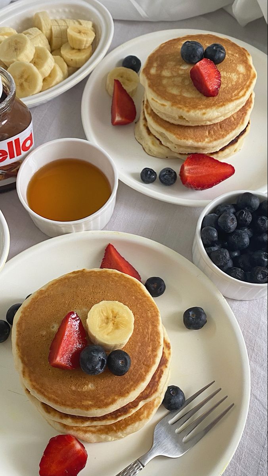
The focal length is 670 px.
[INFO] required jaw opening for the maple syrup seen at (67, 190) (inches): 2.6
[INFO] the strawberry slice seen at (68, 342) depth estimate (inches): 17.0
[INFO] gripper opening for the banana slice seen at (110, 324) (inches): 1.2
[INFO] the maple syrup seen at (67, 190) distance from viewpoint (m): 0.531
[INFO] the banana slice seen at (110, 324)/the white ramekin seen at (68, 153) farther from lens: white ramekin
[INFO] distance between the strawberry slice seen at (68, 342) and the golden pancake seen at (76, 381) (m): 0.027
